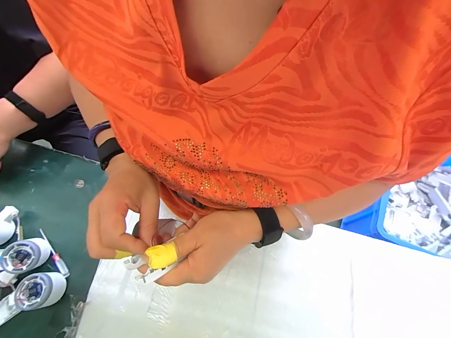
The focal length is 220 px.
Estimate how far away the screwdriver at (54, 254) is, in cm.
44.9
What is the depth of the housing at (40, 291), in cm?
40.4
